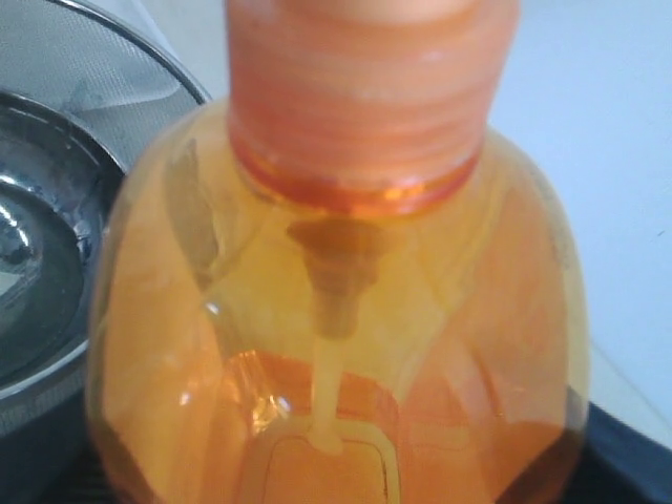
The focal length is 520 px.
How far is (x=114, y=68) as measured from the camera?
26.8 centimetres

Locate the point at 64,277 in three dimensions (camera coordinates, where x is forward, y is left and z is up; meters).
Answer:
(0.225, 0.116, -0.022)

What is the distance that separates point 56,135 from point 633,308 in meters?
0.393

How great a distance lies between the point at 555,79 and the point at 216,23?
0.276 metres

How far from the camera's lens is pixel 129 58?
26.8 centimetres

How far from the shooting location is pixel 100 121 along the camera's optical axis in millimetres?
263

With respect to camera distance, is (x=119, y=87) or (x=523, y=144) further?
(x=523, y=144)

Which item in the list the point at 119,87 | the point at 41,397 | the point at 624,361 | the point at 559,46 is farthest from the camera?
the point at 624,361

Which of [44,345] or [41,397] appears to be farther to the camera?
[44,345]

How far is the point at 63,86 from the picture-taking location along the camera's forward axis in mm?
254

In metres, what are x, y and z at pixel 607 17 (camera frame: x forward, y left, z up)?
(0.316, -0.165, 0.127)

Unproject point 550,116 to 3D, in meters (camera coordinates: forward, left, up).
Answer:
(0.363, -0.150, 0.077)

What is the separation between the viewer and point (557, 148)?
37.1 centimetres

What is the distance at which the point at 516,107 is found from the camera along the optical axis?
1.235 feet

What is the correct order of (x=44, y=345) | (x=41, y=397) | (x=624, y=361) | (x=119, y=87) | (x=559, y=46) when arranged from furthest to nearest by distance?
(x=624, y=361) → (x=559, y=46) → (x=119, y=87) → (x=44, y=345) → (x=41, y=397)

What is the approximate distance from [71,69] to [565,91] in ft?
0.981

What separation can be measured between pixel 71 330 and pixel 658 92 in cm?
34.4

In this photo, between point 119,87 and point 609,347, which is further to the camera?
point 609,347

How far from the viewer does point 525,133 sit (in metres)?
0.381

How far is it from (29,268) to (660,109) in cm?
35.5

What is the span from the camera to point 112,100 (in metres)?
0.268

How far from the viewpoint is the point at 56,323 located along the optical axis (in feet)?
0.702

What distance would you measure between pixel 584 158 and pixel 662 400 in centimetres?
20.8
